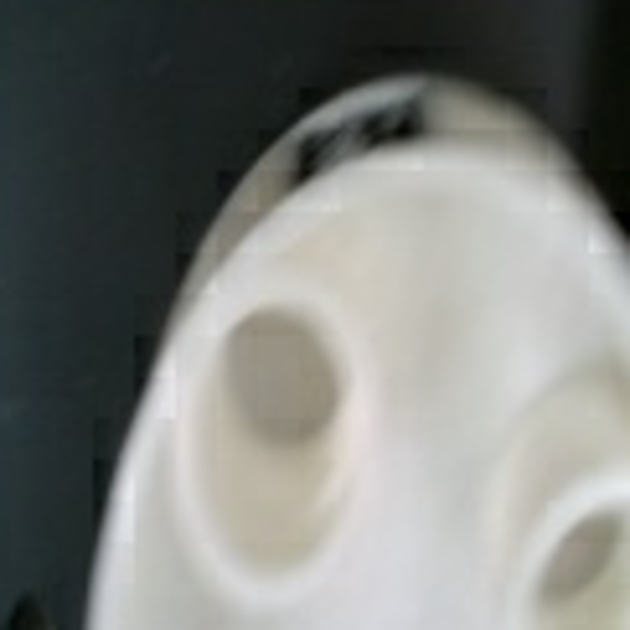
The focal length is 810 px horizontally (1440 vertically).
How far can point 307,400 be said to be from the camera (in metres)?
0.16

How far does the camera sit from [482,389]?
6.06 inches

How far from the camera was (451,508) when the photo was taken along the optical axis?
0.16 meters

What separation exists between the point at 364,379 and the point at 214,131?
3.8 cm

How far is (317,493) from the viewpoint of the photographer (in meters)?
0.16

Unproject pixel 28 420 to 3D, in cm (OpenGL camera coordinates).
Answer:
(-5.5, -1.1, -16.1)

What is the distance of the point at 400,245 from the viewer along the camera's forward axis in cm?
14.8

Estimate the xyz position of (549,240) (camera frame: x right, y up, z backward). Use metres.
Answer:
(0.042, 0.007, -0.143)

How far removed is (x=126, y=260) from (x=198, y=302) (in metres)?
0.02

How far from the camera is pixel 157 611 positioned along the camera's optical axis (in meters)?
0.15

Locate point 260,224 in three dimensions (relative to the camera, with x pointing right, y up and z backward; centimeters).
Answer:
(-0.9, 0.9, -14.1)

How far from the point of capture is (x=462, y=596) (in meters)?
0.16

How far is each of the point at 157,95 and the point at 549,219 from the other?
0.235 ft

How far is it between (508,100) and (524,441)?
3.6cm

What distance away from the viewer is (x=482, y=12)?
0.14 m

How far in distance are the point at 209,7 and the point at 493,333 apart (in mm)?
62

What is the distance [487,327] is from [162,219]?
62 mm

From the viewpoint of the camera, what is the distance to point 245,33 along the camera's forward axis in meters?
0.15
